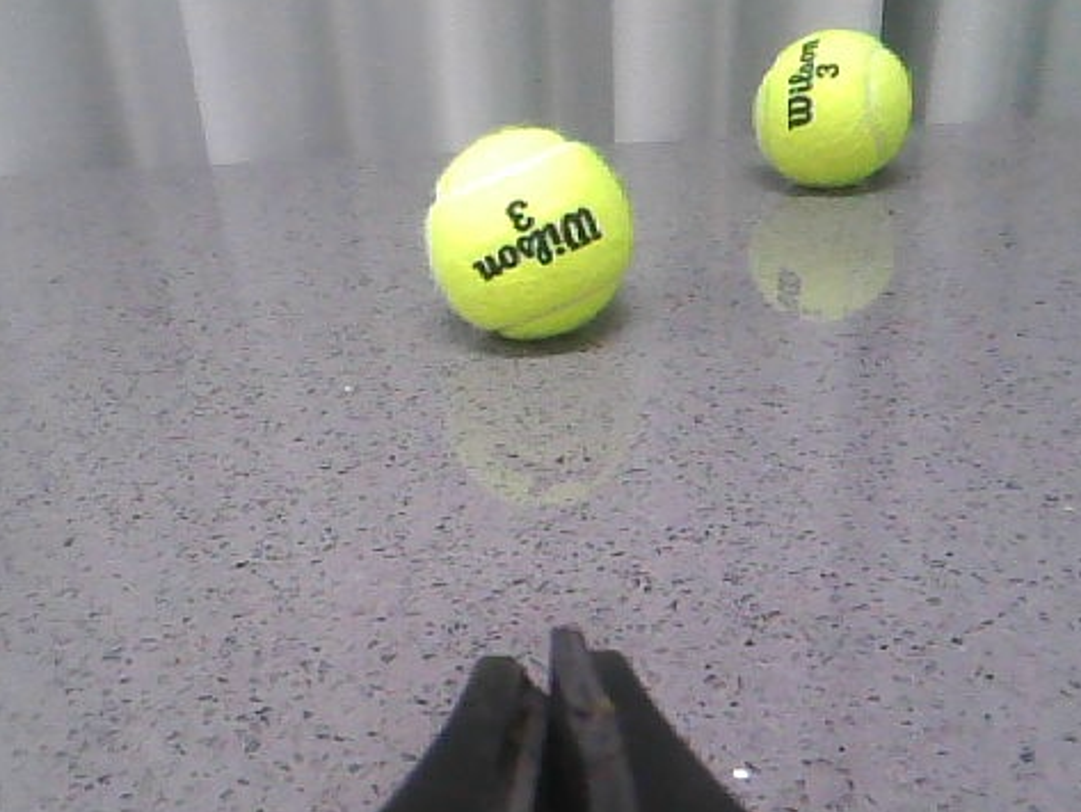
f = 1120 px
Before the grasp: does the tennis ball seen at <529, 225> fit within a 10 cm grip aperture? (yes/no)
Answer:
Yes
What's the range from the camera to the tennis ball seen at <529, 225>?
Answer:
34.3 cm
